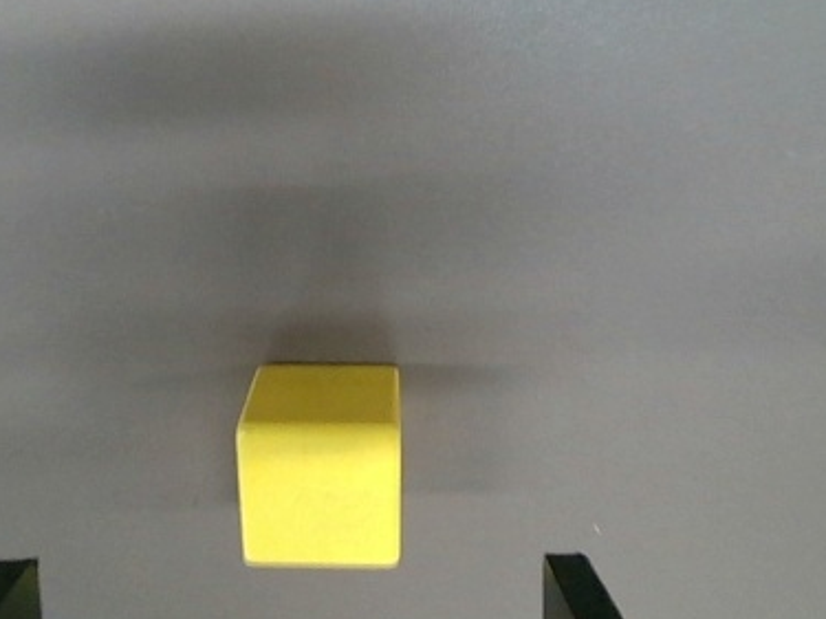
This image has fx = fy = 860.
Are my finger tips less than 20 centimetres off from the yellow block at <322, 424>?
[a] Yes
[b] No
[a] Yes
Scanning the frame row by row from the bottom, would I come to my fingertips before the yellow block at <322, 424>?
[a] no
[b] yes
[b] yes
